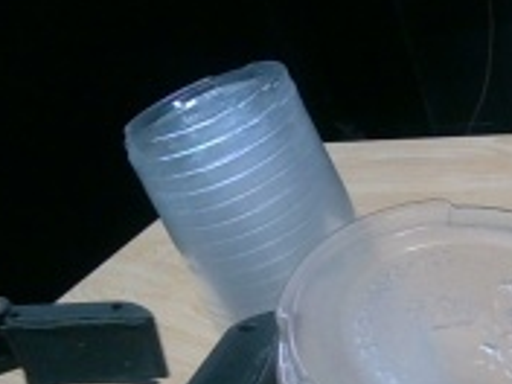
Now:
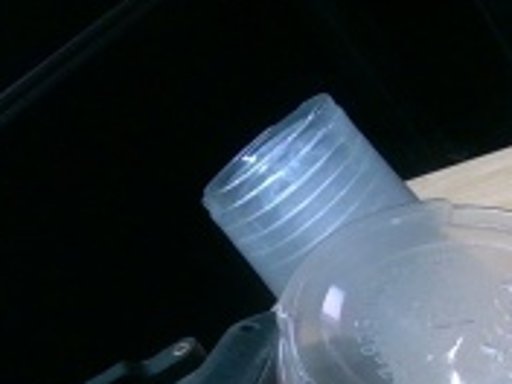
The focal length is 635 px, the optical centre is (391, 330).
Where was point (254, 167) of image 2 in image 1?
[195, 125]
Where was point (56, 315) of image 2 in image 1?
out of view
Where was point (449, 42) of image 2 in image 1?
[358, 10]
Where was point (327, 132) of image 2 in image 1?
[278, 107]
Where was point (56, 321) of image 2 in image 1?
out of view
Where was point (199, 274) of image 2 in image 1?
[41, 183]
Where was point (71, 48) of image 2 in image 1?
out of view
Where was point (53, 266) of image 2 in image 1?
out of view
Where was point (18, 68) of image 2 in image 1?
out of view
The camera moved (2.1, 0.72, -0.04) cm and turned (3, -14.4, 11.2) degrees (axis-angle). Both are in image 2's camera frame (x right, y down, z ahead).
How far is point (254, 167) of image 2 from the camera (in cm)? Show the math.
Same point in image 1: (195, 125)
Lens distortion: small
With the camera's turn undone = (195, 125) rotated by (-3, 14.4, -11.2) degrees = (331, 194)
Parallax in x = 331 − 254 = 77 px
Pixels from centre = 331 − 391 = -60 px
Depth = (focal length × move right − pixels from centre × move ahead) ÷ parallax = (635 × 2.1 − (-60) × (-0.04)) ÷ 77 = (1333.5 − 2.4) ÷ 77 = 1331.1 ÷ 77 = 17.3 cm
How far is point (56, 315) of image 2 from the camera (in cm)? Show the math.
Same point in image 1: out of view, so can't triangulate
Depth ≈ 102.6 cm
